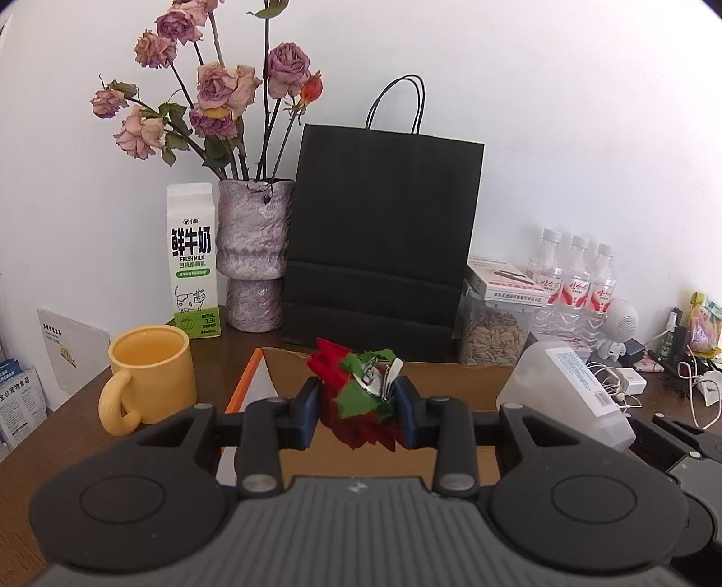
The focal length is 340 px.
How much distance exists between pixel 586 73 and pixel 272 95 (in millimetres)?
562

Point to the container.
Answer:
(568,393)

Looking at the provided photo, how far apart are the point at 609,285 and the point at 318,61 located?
0.654m

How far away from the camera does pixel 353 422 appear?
13.1 cm

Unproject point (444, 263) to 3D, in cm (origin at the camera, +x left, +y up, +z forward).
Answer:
(-11.8, 5.4, 45.4)

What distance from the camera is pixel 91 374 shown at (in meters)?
0.791

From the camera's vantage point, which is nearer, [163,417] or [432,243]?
[163,417]

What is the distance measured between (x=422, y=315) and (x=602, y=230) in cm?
39.9

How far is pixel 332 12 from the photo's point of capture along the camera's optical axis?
43.7 centimetres

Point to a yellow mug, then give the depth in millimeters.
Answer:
[149,379], 279 millimeters

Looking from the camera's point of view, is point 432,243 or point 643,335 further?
point 643,335

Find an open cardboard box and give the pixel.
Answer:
(451,384)

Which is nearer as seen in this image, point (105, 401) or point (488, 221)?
point (105, 401)

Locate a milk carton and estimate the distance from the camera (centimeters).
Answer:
(194, 262), 44.6 centimeters

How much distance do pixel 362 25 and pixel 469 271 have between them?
1.534 feet

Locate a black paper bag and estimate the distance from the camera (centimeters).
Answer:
[379, 244], 46.4 centimeters

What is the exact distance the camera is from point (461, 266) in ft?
1.473

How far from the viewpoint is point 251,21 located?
0.449 m

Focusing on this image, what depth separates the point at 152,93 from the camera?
0.512 m

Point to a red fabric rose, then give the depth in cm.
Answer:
[336,361], 13.9 cm

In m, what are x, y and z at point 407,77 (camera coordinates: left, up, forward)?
(-0.081, 0.374, 0.469)

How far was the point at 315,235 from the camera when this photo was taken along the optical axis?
0.471 metres

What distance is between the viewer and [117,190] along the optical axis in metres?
0.596
